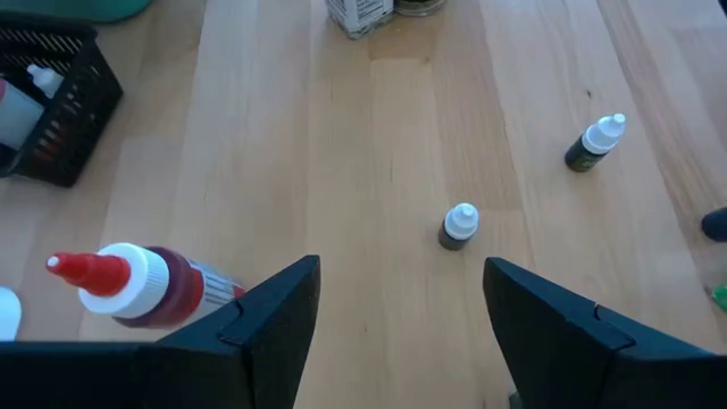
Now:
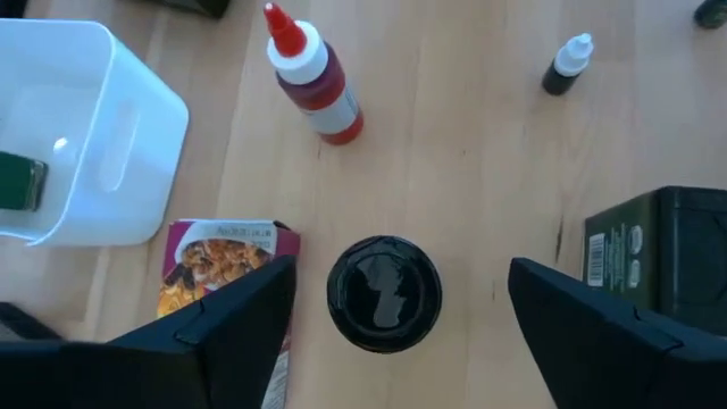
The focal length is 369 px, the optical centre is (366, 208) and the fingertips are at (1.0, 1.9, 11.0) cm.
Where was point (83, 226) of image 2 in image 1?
out of view
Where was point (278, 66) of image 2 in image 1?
[104, 310]
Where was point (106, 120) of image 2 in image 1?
out of view
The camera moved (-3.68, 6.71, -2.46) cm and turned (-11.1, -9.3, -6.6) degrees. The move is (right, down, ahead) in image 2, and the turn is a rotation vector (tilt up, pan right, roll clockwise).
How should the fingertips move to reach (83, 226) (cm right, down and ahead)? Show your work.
In image 1: out of view, so can't triangulate
Estimated depth: about 21.6 cm
Right of the camera: about -16.8 cm
Down from the camera: about 1.1 cm
Offset = (right, down, depth) - fingertips = (-16.8, 1.1, 21.6) - (1.0, 1.9, 11.0) = (-17.8, -0.8, 10.6) cm
Would the fingertips close on that exact spot? no
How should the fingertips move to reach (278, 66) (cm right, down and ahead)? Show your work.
In image 1: (104, 310)
Lens distortion: small
With the camera's turn undone = (104, 310) rotated by (11.1, 9.3, 6.6) degrees = (186, 207)
Parallax in y = 207 - 66 = 141 px
Pixels from centre = 207 - 208 = -1 px
Depth = (focal length * move down - pixels from centre * move ahead) / parallax = (369 * 6.71 - (-1) * (-2.46)) / 141 = (2475.99 - 2.46) / 141 = 2473.53 / 141 = 17.5 cm
Right of the camera = (x - centre x) * depth / focal length = (278 - 366) * 17.5 / 369 = -4.2 cm
Down from the camera = (y - centre y) * depth / focal length = (66 - 208) * 17.5 / 369 = -6.7 cm
Offset = (right, down, depth) - fingertips = (-4.2, -6.7, 17.5) - (1.0, 1.9, 11.0) = (-5.2, -8.6, 6.5) cm
Would the fingertips close on that exact spot? no
